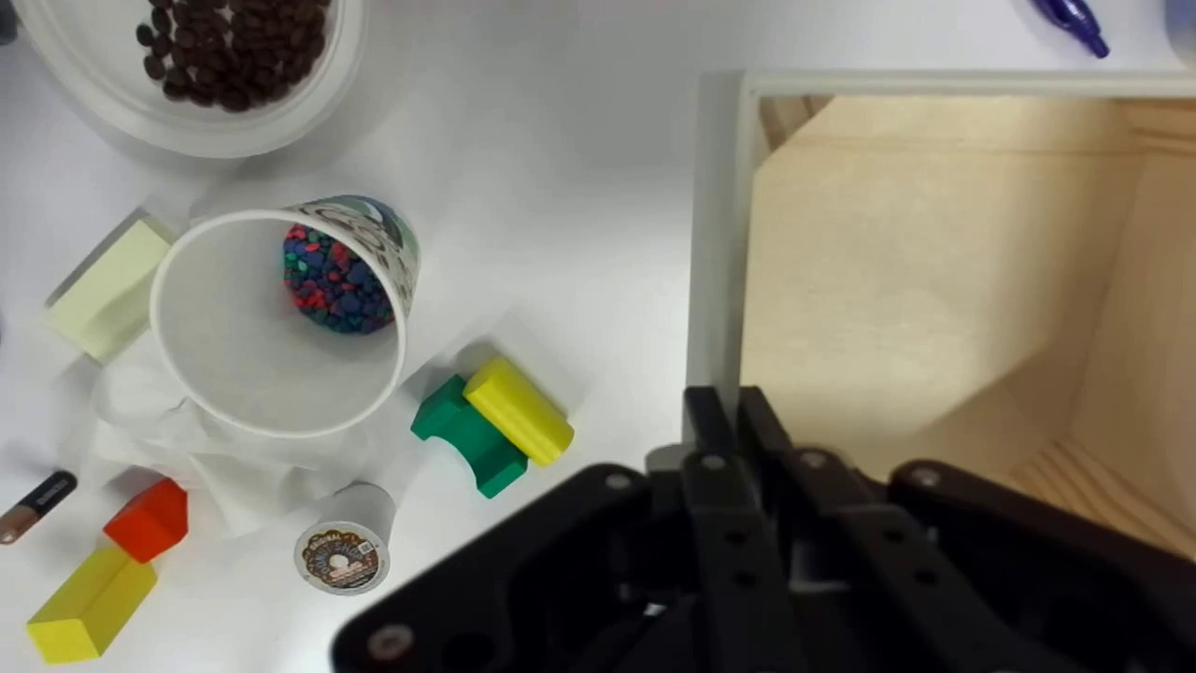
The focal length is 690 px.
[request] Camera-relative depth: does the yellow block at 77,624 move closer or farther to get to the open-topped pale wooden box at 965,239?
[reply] Closer.
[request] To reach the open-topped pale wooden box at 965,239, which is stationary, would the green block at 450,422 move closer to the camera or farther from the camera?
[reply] Closer.
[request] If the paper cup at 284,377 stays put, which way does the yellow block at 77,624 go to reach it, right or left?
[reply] Right.
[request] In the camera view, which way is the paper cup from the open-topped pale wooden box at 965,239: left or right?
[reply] Left.
